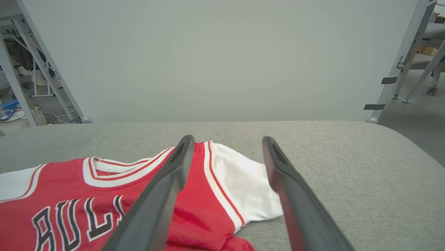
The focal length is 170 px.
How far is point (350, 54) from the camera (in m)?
0.48
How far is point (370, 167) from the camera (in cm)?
25.8
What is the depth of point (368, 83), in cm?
52.4
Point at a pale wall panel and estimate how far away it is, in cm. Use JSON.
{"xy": [222, 59], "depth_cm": 54.0}
